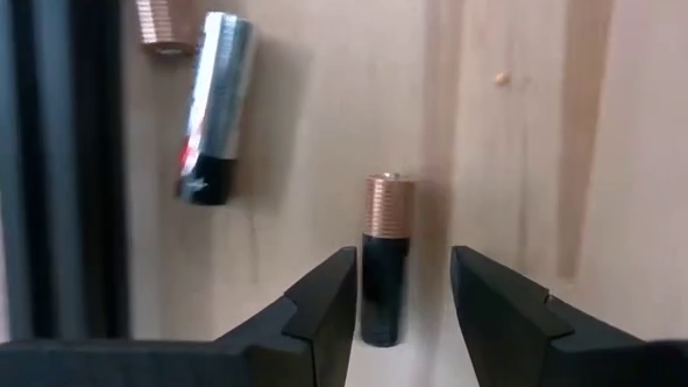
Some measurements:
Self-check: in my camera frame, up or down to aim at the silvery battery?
up
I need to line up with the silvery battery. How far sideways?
5.0 centimetres to the left
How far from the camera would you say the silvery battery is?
9.3 centimetres
